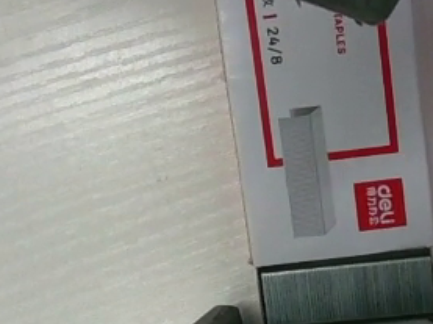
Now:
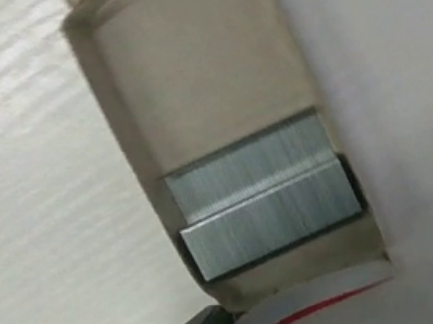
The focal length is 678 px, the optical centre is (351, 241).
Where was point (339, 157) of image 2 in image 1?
moved
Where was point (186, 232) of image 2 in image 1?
moved
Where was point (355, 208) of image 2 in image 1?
moved
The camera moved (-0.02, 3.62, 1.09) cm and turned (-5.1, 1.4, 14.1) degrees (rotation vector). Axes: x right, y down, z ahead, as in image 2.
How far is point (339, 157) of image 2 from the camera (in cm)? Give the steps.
In image 1: it moved, so can't triangulate
Depth ≈ 14.4 cm
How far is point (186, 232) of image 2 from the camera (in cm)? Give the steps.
In image 1: it moved, so can't triangulate
Depth ≈ 14.5 cm
